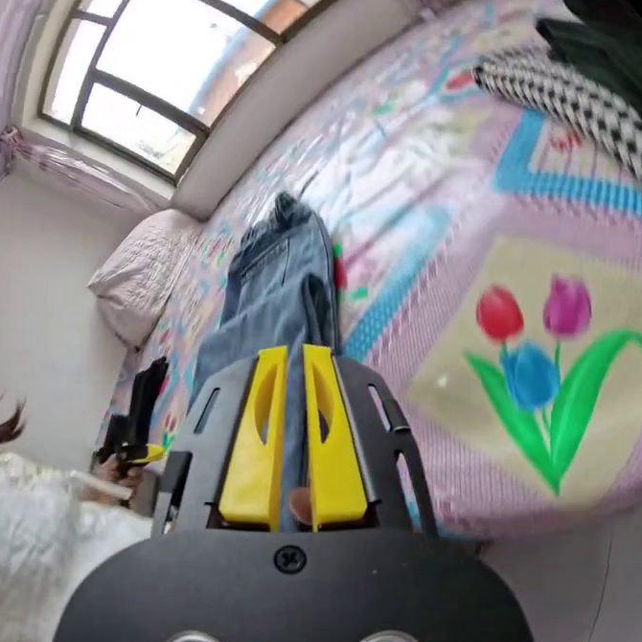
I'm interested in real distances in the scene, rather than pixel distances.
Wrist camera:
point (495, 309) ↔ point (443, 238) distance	0.3ft.
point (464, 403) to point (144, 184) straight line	7.8ft.
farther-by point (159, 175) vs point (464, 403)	5.4ft.
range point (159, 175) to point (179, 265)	3.0ft.
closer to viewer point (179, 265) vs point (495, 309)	Point (495, 309).
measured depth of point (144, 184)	5.5ft.
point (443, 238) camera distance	0.8ft.
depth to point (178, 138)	6.1ft.
